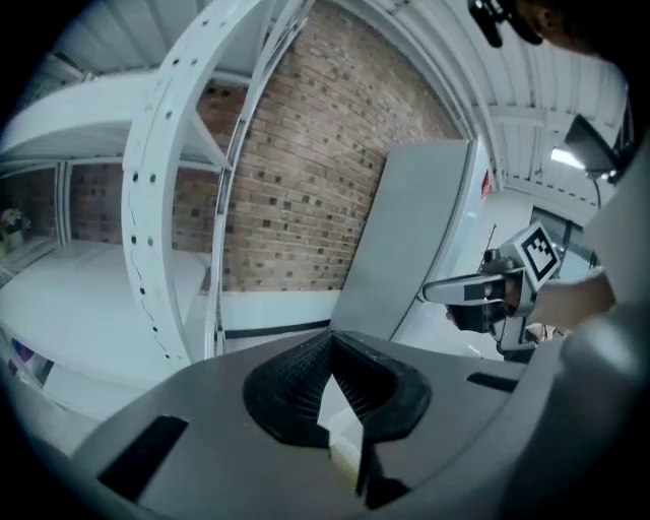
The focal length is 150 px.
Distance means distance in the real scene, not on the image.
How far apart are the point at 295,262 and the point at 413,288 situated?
2.290 feet

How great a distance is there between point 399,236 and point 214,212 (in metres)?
0.95

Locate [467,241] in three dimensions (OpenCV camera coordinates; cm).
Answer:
(83.0, -10.3, 71.7)

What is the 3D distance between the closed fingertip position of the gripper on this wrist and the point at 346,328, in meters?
1.09

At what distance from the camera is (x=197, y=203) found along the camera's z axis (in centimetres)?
57.1

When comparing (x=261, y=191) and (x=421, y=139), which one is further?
(x=421, y=139)

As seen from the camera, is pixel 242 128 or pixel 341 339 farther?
pixel 242 128

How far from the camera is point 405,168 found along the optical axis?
0.75m

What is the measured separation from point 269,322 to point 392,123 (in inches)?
66.59

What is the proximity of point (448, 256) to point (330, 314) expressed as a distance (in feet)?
3.17

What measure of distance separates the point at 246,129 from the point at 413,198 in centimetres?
85.8

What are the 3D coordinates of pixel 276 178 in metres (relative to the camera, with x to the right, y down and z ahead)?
(-0.256, -0.409, 0.706)

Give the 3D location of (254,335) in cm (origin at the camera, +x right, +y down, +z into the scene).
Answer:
(-51.2, 54.4, 95.4)

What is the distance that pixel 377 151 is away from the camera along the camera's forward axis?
2.948ft

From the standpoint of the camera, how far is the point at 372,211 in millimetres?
956

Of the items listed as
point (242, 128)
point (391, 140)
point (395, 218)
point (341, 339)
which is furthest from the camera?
point (391, 140)

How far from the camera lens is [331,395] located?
2.374 ft

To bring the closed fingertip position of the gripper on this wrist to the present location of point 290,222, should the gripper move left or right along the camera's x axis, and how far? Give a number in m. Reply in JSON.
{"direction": "left", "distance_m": 0.213}

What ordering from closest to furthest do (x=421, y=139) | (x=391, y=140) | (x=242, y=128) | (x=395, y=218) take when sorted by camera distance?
(x=242, y=128) → (x=395, y=218) → (x=391, y=140) → (x=421, y=139)

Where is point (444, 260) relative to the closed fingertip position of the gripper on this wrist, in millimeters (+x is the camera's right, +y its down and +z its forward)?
(511, -45, 474)

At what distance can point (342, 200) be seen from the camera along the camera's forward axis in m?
0.94

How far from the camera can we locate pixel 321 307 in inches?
46.69

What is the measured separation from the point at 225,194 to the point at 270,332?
93.4cm

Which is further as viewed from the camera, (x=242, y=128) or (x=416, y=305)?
(x=416, y=305)

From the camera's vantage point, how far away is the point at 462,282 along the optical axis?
0.15 metres

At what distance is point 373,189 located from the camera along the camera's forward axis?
1.01 m

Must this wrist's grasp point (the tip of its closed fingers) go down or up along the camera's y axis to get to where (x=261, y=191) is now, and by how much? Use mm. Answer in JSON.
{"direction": "up", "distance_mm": 392}
